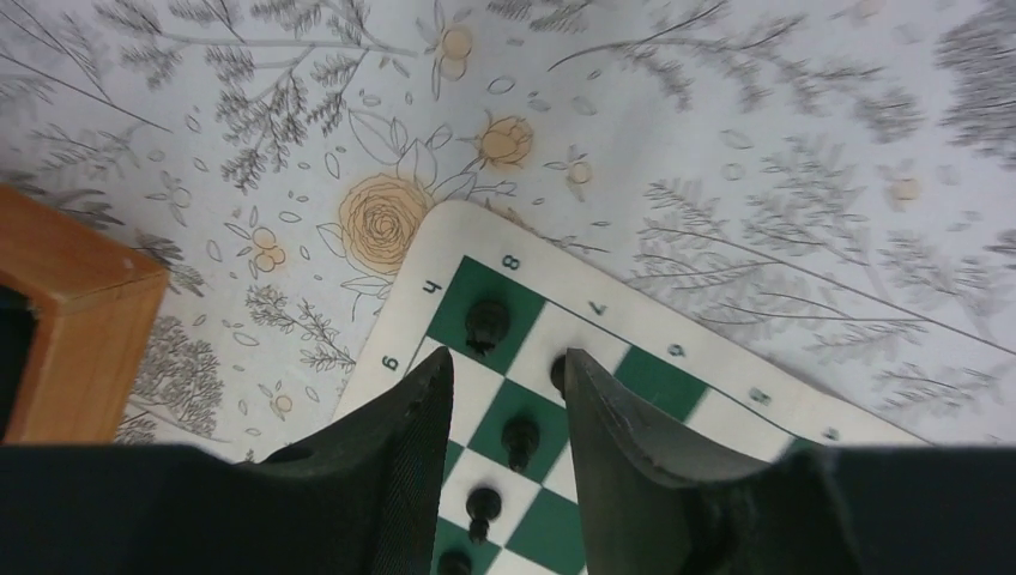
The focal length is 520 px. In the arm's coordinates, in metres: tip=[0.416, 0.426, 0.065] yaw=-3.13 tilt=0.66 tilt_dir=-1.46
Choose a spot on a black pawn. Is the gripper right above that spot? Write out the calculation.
Black pawn: pixel (518, 441)
Spot straight below the gripper: (522, 307)
Gap right in the image: about -0.002 m
Gap up in the image: about -0.054 m
Image right, in the arm's axes = (cos(yaw), sin(yaw)) = (cos(-3.13), sin(-3.13)) = (-1.000, -0.012)
Image up, in the arm's axes = (-sin(yaw), cos(yaw)) = (0.012, -1.000)
Move = gap right * image right + gap up * image up = -0.002 * (-1.000, -0.012) + (-0.054) * (0.012, -1.000) = (0.001, 0.054) m
New position = tip + move = (0.416, 0.426) + (0.001, 0.054) = (0.417, 0.480) m
Distance to move = sqrt(0.001^2 + 0.054^2) = 0.054 m
Lined up (within 0.02 m)? 0.054 >= 0.02, so no
